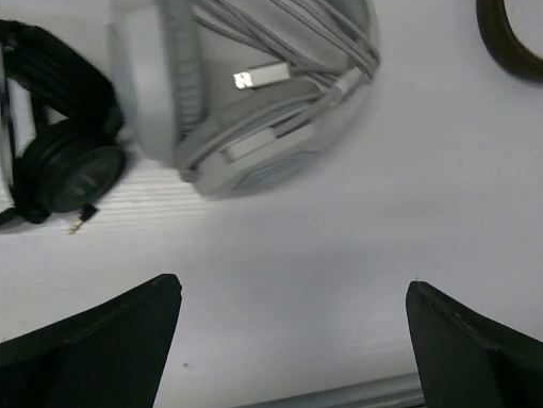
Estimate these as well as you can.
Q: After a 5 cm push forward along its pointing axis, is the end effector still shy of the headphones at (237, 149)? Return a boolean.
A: True
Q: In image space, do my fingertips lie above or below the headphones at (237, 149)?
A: Below.
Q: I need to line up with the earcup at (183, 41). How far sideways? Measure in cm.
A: Left: 7.0 cm.
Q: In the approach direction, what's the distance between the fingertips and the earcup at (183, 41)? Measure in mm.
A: About 169 mm.
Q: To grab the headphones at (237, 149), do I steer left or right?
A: Left.
